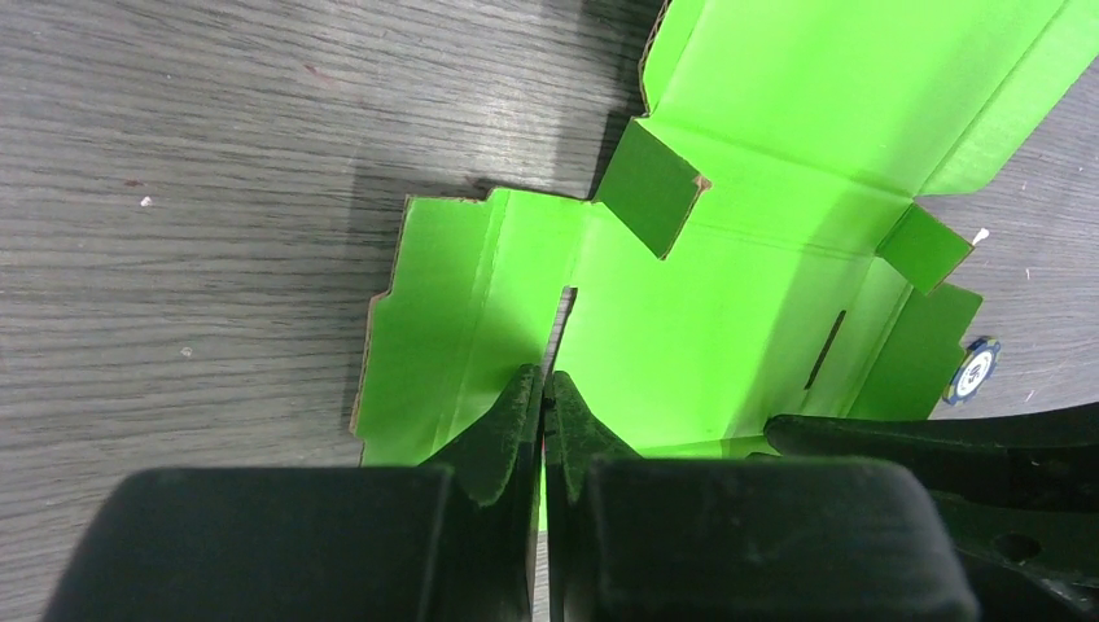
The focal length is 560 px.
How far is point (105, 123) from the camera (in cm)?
9.0
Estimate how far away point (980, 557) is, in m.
0.143
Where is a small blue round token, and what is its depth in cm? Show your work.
Pixel: (979, 366)
Edge pixels: (957, 402), (992, 339)
Size in pixels = √((992 − 957)² + (402 − 339)²) = 72 px
Actual size ≈ 3.7 cm
Distance = focal length × actual size / size in pixels = 560 × 3.7 / 72 = 28.8 cm
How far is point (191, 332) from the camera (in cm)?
10.9
